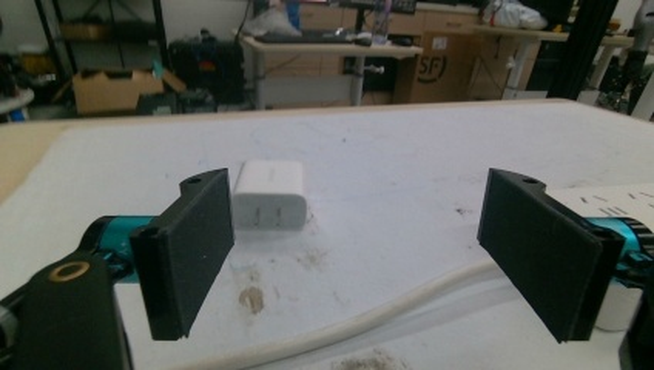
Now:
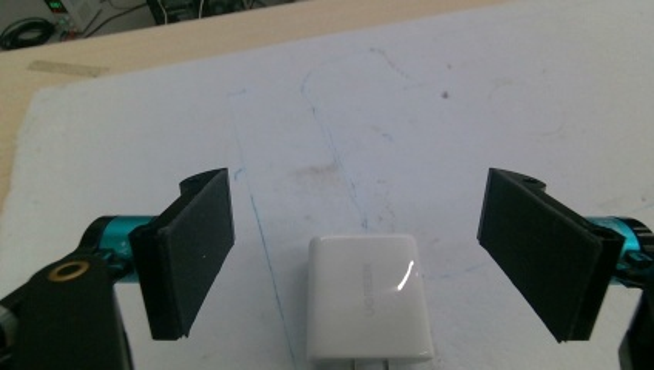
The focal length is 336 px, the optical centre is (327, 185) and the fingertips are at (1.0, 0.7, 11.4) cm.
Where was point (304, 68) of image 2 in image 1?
[254, 130]
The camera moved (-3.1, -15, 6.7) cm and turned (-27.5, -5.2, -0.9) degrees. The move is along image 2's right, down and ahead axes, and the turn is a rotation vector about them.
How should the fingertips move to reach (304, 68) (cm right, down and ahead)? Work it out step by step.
Match in image 1: (254, 130)
Lens distortion: small
With the camera's turn undone = (254, 130) rotated by (27.5, 5.2, 0.9) degrees = (276, -65)
Shift in y = -65 - 68 = -133 px
Pixels from centre = -65 - 185 = -250 px
Depth = (focal length · move down - pixels from centre · move ahead) / shift = (336 · (-15) - (-250) · 6.7) / (-133) = (-5040 - (-1675)) / (-133) = -3365 / (-133) = 25.3 cm
Right of the camera = (x - centre x) · depth / focal length = (304 - 327) · 25.3 / 336 = -1.7 cm
Down from the camera = (y - centre y) · depth / focal length = (68 - 185) · 25.3 / 336 = -8.8 cm
From the fingertips = (right, down, depth) - fingertips = (-1.7, -8.8, 25.3) - (1.0, 0.7, 11.4) = (-2.7, -9.5, 13.9) cm
Would the fingertips close on that exact spot? no
